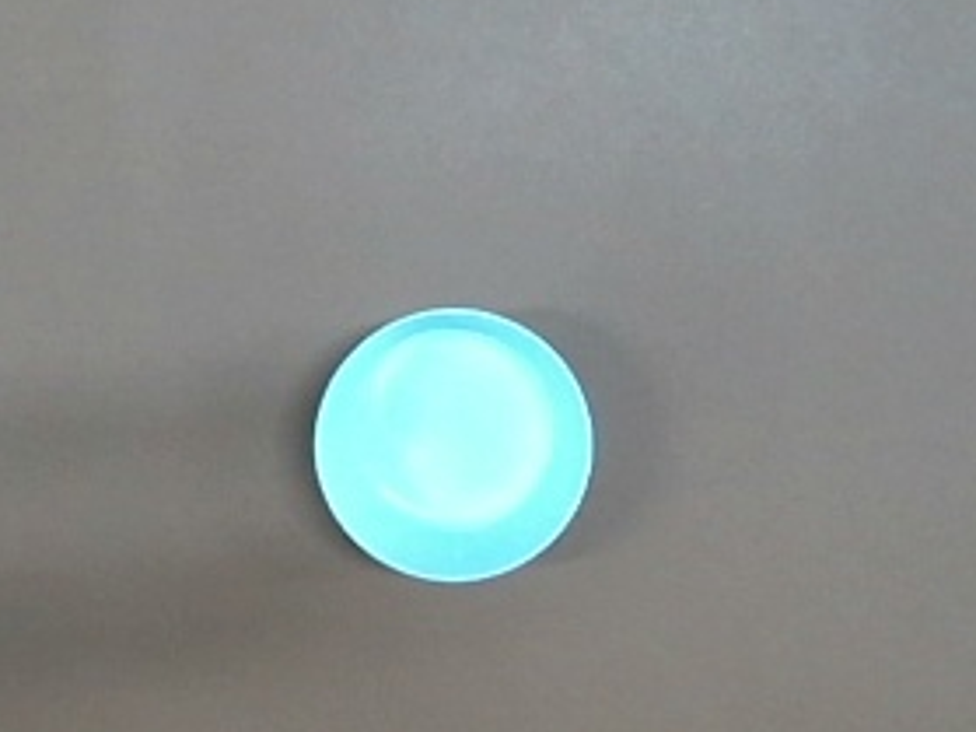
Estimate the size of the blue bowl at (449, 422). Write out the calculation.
Physical span ≈ 12.3 cm
Edge pixels: (316, 444), (592, 444)
Span in pixels = 592 − 316 = 276 px
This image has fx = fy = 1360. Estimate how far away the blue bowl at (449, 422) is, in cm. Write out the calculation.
Depth = focal length × physical span / span in pixels = 1360 × 12.3 / 276 = 60.6 cm
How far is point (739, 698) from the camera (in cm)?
64.2
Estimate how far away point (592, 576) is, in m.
0.637
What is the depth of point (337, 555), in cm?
63.9
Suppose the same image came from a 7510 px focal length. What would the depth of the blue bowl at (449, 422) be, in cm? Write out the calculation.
Depth = focal length × physical span / span in pixels = 7510 × 12.3 / 276 = 334.7 cm
